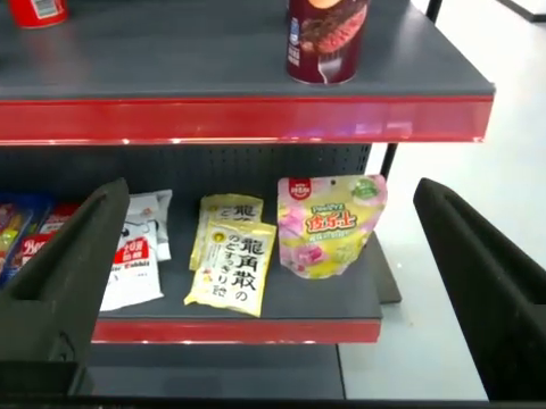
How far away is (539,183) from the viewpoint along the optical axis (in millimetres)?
1824

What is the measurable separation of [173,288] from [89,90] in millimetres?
429

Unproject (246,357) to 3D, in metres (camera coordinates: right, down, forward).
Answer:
(-0.076, 0.419, 1.021)

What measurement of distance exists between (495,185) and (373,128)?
1693 mm

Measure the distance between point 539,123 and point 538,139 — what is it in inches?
5.82

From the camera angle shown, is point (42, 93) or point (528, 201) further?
point (528, 201)

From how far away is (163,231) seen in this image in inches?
29.51

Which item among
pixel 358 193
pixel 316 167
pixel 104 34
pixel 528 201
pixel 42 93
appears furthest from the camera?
pixel 528 201

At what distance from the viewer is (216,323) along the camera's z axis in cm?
63.9

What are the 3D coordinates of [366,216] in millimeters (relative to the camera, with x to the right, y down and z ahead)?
(153, 20, 636)

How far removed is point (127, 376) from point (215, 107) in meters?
0.90

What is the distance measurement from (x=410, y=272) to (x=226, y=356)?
0.74 meters

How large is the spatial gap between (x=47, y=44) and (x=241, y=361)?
2.872 feet

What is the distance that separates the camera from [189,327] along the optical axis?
641mm

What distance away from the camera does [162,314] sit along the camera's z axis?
25.07 inches

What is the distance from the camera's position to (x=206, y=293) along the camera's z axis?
2.146ft

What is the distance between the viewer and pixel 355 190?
606 mm

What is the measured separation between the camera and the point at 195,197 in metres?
0.84

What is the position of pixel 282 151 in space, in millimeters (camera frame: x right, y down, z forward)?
(18, -111, 796)

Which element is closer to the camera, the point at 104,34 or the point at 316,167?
the point at 104,34

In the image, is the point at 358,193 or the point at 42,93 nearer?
the point at 42,93

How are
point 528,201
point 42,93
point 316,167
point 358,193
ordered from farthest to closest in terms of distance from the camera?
point 528,201
point 316,167
point 358,193
point 42,93

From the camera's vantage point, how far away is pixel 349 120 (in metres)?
0.36
